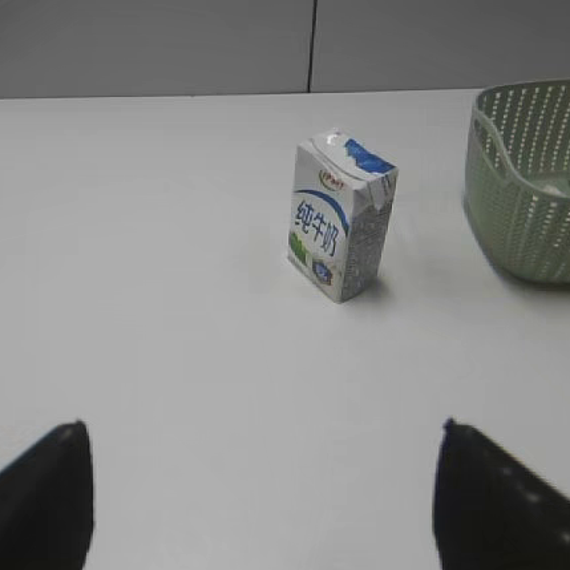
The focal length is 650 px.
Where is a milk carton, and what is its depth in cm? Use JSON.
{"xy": [344, 185], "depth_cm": 43.0}
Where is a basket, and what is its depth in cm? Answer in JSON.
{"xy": [533, 129], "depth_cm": 56.0}
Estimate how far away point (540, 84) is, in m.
0.53
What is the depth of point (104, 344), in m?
0.46
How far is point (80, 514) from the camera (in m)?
0.11
